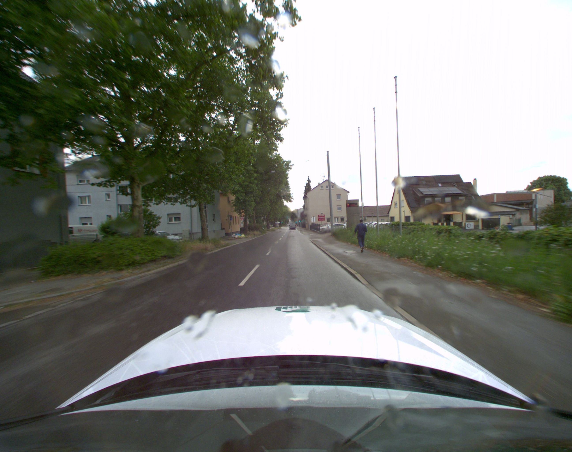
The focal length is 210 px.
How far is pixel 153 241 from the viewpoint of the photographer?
8473 millimetres

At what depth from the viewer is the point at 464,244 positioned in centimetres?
735

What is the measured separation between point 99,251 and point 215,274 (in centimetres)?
390

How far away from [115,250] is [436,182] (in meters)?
49.0

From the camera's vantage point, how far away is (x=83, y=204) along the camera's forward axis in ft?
87.4

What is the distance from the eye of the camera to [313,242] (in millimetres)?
19149

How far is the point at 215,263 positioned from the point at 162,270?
1913mm

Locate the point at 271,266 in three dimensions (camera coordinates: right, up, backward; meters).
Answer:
(-0.70, -1.59, -8.26)

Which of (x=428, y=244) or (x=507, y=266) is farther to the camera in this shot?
(x=428, y=244)

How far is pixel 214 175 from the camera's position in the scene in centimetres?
1354

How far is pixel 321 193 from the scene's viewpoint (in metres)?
55.4

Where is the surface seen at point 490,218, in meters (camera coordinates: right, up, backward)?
(33.43, 0.95, -35.62)

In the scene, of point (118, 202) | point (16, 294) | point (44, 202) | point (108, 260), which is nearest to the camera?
point (16, 294)

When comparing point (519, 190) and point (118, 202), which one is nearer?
point (118, 202)

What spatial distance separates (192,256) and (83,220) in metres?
26.5

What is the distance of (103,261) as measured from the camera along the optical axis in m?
7.20

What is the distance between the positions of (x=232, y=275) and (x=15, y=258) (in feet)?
33.8

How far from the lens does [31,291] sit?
17.1 ft

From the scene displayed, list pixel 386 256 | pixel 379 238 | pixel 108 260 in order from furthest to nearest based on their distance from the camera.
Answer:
pixel 379 238
pixel 386 256
pixel 108 260

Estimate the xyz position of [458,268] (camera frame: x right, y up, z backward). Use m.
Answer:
(4.45, -1.12, -5.64)

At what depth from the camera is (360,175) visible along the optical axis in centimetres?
1707

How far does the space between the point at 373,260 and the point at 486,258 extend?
345cm
